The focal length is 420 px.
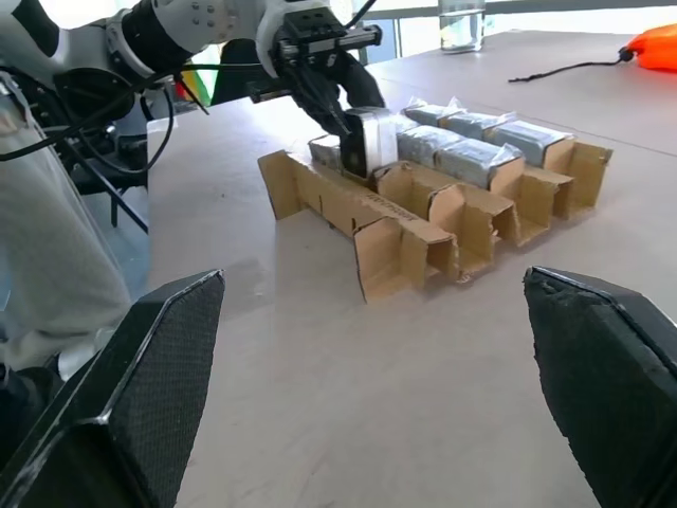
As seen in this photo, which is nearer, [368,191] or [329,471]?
[329,471]

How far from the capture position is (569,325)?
0.080m

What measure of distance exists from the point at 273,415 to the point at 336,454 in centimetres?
3.4

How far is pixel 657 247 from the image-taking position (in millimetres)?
221

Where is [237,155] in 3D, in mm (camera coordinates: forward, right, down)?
(473, -110, -110)

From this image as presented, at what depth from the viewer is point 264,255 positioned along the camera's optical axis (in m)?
0.292

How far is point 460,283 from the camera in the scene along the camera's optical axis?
231 millimetres

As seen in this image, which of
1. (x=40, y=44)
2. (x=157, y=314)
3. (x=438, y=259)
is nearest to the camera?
(x=157, y=314)

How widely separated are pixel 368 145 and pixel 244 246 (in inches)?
4.56

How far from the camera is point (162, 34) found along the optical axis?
0.345 metres

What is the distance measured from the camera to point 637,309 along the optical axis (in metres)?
0.069

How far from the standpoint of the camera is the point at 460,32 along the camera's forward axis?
2.422 feet

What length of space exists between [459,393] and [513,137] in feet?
0.600

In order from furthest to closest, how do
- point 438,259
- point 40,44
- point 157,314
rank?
point 40,44 → point 438,259 → point 157,314

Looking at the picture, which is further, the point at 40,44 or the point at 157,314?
the point at 40,44

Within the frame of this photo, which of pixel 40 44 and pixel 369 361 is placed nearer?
pixel 369 361

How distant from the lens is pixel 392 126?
267 mm

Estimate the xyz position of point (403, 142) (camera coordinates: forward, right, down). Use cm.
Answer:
(30.6, 5.0, -8.0)

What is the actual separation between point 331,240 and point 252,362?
0.113 metres

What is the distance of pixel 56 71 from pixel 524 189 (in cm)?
37.4

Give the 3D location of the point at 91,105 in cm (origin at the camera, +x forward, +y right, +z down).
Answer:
(37.0, -21.7, -13.1)

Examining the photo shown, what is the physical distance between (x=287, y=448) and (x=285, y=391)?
0.094ft

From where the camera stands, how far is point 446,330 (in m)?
0.202
